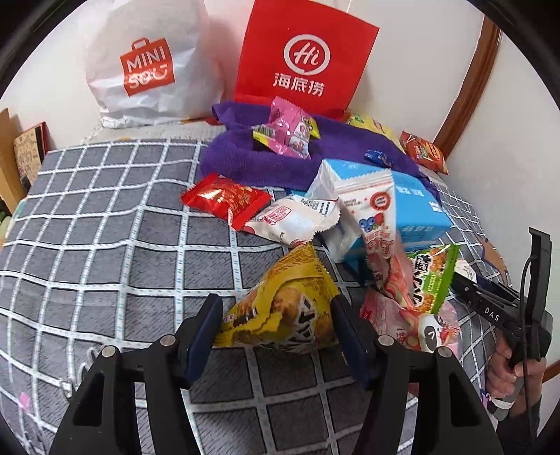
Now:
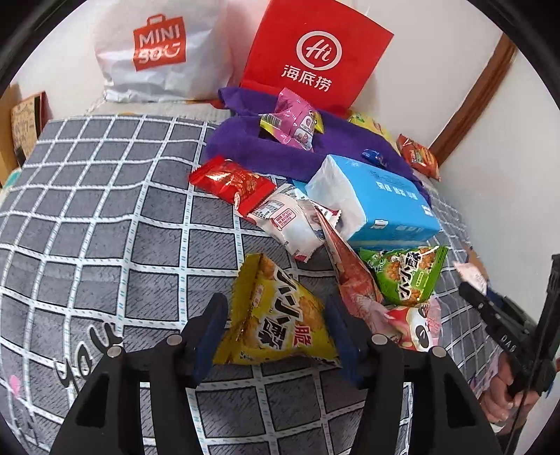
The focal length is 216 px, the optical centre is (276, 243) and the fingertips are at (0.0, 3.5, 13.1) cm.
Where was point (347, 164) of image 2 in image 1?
[343, 167]
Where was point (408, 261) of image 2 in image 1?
[418, 265]
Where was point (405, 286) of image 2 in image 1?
[417, 292]
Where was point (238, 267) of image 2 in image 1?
[235, 286]
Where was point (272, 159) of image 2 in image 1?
[268, 171]
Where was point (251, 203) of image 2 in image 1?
[245, 217]
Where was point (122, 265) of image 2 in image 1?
[119, 289]
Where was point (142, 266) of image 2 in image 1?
[139, 289]
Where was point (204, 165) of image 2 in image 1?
[198, 184]
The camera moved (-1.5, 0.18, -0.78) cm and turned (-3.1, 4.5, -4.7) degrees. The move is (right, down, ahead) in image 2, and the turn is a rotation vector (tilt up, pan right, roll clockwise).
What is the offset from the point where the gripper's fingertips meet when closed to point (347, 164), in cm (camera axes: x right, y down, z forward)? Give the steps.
Match in image 1: (343, 167)
Lens distortion: small
Without the rotation = (343, 167) rotated by (3.1, -4.5, 4.7) degrees = (332, 161)
Shift in x = 332 − 347 = -15 px
Pixels from centre = 332 − 276 = 56 px
Depth = (focal length × move right − pixels from centre × move ahead) ÷ shift = (216 × (-1.5) − 56 × (-0.78)) ÷ (-15) = (-324 − (-43.68)) ÷ (-15) = -280.32 ÷ (-15) = 18.7 cm
Right of the camera ≈ 6.7 cm
Down from the camera ≈ -7.4 cm
Offset = (right, down, depth) − fingertips = (6.7, -7.4, 18.7) − (0.0, 3.5, 13.1) = (6.7, -10.9, 5.6) cm
Between the fingers? no
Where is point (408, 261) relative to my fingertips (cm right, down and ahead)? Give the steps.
Match in image 1: (418, 265)
Lens distortion: significant, but it mostly cancels in the depth
Without the rotation = (418, 265) rotated by (3.1, -4.5, 4.7) degrees = (393, 263)
Shift in x = 393 − 408 = -15 px
Pixels from centre = 393 − 276 = 117 px
Depth = (focal length × move right − pixels from centre × move ahead) ÷ shift = (216 × (-1.5) − 117 × (-0.78)) ÷ (-15) = (-324 − (-91.26)) ÷ (-15) = -232.74 ÷ (-15) = 15.5 cm
Right of the camera ≈ 11.0 cm
Down from the camera ≈ 1.5 cm
Offset = (right, down, depth) − fingertips = (11.0, 1.5, 15.5) − (0.0, 3.5, 13.1) = (11.0, -2.0, 2.4) cm
Between the fingers? no
